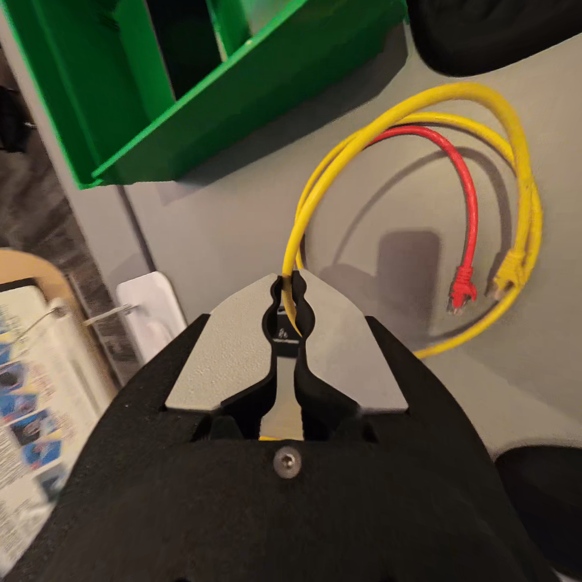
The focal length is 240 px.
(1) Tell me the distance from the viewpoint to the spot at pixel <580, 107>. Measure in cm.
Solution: 14.5 cm
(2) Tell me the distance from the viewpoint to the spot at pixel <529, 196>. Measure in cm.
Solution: 14.4 cm
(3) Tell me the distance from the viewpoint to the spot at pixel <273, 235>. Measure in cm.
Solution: 27.1 cm
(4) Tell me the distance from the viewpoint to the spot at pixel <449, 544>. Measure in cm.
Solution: 4.0 cm
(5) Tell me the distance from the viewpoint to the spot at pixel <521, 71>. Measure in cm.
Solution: 15.2 cm
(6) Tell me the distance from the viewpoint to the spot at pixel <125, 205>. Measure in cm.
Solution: 37.7 cm
